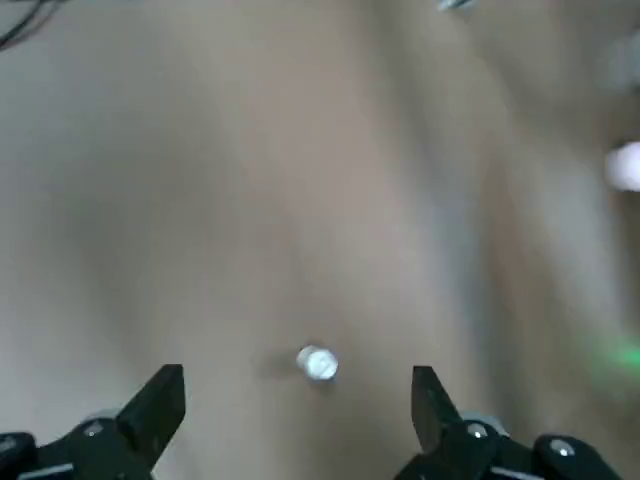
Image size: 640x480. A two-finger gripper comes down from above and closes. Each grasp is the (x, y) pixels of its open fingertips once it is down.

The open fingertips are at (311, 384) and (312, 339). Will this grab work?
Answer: Yes

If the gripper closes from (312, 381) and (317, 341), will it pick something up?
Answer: Yes

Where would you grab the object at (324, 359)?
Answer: [[306, 382], [323, 341]]

